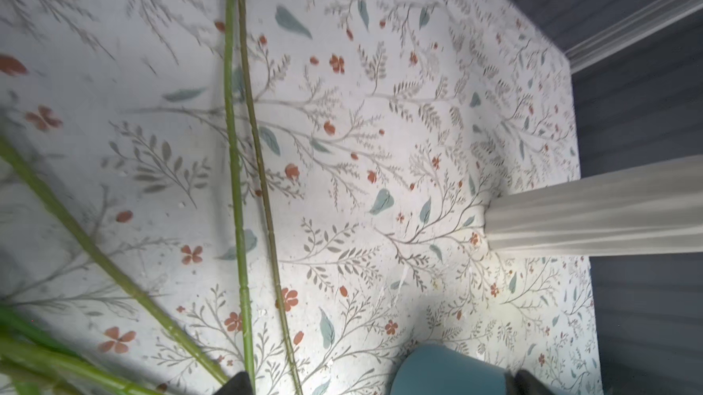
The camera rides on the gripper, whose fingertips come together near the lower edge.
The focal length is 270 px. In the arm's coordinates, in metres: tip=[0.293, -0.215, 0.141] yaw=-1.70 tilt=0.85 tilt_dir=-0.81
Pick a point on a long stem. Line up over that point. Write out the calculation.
Long stem: pixel (265, 196)
Spot straight below the gripper: (276, 332)
Gap right in the picture ≈ -0.016 m
Gap up in the picture ≈ 0.090 m
Picture right, in the arm's axes = (cos(yaw), sin(yaw)) = (cos(-1.70), sin(-1.70)) = (-0.129, -0.992)
Picture up, in the arm's axes = (-sin(yaw), cos(yaw)) = (0.992, -0.129)
Move = gap right · picture right + gap up · picture up = -0.016 · (-0.129, -0.992) + 0.090 · (0.992, -0.129) = (0.091, 0.004) m
Goal = tip + move = (0.293, -0.215) + (0.091, 0.004) = (0.384, -0.211) m
Distance to move = √(0.091² + 0.004²) = 0.091 m
Lined up before moving (within 0.02 m)? 0.091 ≥ 0.02, so no
